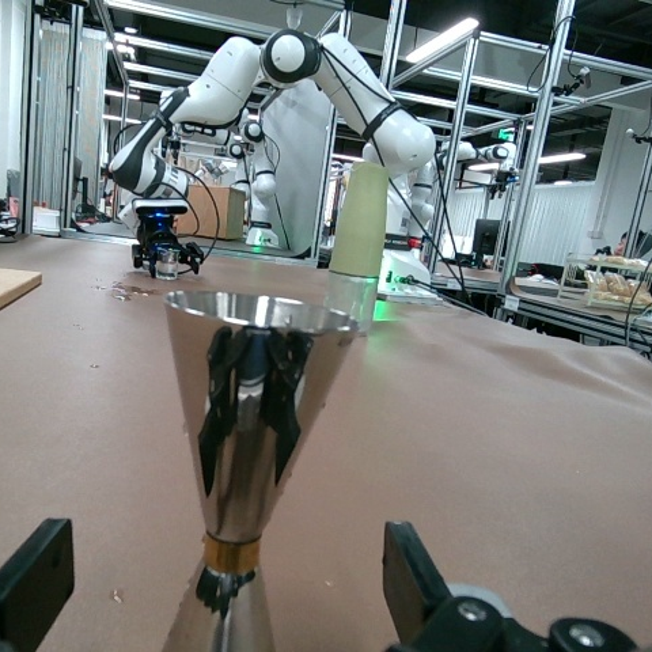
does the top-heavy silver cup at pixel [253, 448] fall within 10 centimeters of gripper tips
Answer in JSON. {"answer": true}
